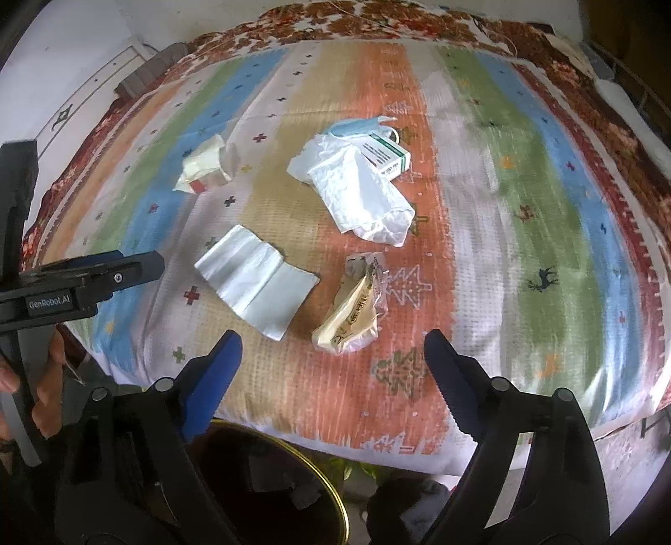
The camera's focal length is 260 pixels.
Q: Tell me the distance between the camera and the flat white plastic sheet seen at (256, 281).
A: 8.2 inches.
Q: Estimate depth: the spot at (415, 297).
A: 8.0 inches.
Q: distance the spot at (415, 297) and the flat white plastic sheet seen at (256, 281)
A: 5.2 inches.
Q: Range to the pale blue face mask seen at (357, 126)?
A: 10.2 inches.
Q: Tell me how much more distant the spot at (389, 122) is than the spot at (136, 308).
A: 2.9 inches.
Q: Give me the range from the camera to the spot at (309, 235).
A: 9.5 inches.
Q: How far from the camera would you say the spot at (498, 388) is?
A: 2.6 inches.
